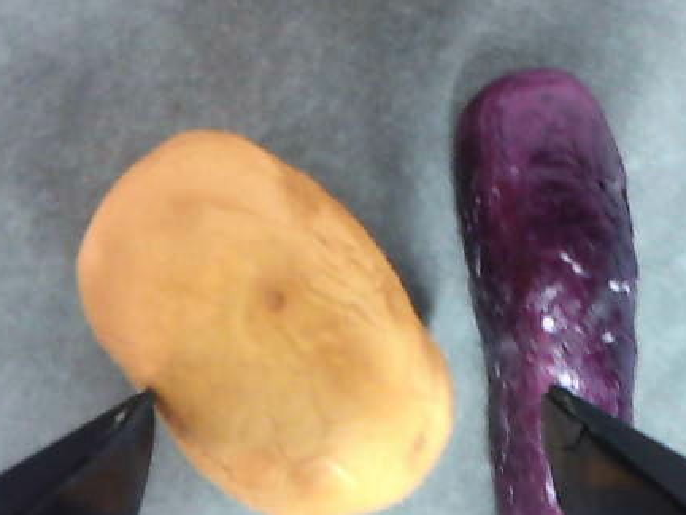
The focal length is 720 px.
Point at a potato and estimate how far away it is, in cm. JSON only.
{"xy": [245, 301], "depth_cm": 13.4}
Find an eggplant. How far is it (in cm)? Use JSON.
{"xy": [540, 193], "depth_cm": 16.9}
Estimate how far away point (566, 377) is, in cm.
17.7
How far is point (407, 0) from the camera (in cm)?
18.9
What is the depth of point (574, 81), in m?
0.18
